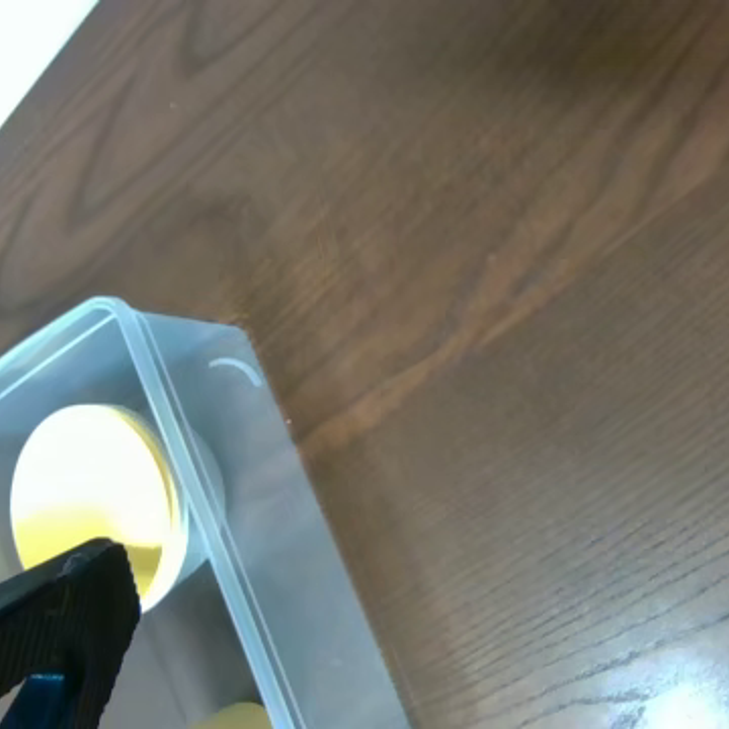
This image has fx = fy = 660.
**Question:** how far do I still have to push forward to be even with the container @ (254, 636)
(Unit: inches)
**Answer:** I'd say 5.1 inches.

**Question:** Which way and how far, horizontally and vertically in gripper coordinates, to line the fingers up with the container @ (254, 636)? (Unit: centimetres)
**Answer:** It's 7.8 centimetres to the left and 14.7 centimetres down in the gripper's frame.

